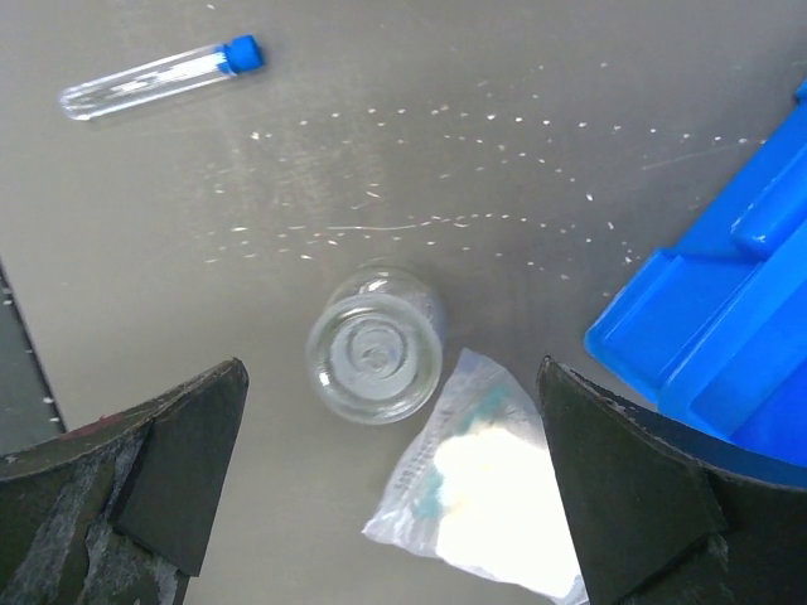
Planning a pinch grasp on the small vial near [197, 68]: how wide is it?
a) 137 mm b) 31 mm c) 65 mm d) 15 mm
d)
whats closer to the camera the small plastic bag or the blue bin
a) the blue bin b) the small plastic bag
a)
The small vial near [197, 68] — depth?
a) 426 mm b) 869 mm c) 209 mm
c)
